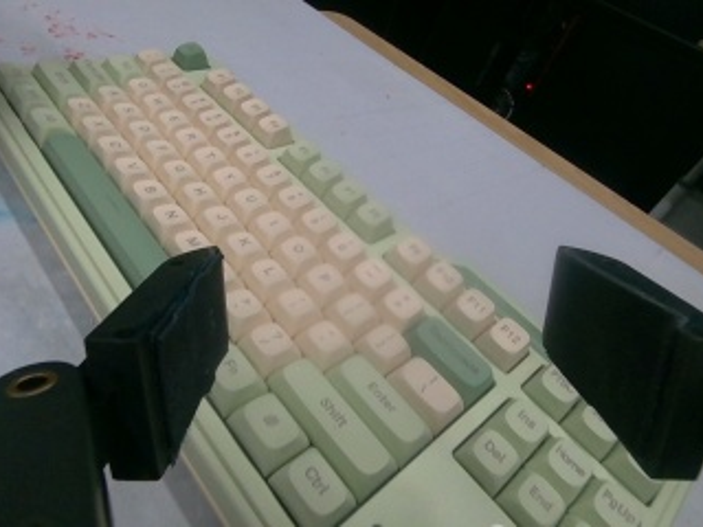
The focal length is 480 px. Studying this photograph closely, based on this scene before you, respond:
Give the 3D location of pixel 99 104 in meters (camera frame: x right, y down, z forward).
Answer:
(-0.136, -0.086, 0.256)

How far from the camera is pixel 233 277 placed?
0.622ft

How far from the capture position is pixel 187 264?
0.293 ft

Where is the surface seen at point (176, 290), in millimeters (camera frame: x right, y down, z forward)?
(-29, 5, 78)

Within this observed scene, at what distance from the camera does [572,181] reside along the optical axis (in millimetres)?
466

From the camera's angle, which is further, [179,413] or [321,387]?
[321,387]

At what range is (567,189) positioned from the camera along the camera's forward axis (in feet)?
1.34

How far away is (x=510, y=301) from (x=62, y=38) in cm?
36.3

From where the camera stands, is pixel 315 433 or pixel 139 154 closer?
pixel 315 433

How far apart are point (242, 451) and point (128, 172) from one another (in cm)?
13.8

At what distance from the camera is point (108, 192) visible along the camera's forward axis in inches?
8.10

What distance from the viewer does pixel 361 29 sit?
1.972 ft

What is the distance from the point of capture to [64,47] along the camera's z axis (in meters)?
0.34

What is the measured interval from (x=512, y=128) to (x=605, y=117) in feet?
4.39

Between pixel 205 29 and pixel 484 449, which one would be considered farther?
pixel 205 29

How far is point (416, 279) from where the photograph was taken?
0.22m

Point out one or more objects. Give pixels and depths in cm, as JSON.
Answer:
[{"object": "keyboard", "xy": [214, 187], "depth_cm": 23.2}]

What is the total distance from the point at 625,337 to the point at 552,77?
1.98 metres
